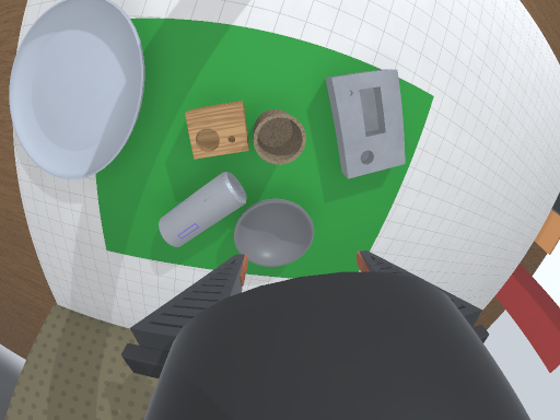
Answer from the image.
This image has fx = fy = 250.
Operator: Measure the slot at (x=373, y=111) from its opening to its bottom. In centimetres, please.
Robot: approximately 2 cm
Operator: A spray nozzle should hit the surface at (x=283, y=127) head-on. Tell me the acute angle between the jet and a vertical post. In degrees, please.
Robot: approximately 0°
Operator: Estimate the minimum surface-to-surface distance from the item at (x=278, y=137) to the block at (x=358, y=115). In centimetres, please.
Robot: approximately 6 cm
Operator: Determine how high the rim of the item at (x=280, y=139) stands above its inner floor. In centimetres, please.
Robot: approximately 6 cm
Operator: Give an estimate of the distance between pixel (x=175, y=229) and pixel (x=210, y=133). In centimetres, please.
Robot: approximately 14 cm
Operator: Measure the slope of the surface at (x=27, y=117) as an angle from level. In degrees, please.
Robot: approximately 20°
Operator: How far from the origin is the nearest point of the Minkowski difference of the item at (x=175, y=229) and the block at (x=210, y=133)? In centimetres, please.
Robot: approximately 3 cm
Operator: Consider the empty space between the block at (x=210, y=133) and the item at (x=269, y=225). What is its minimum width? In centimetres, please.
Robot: approximately 8 cm
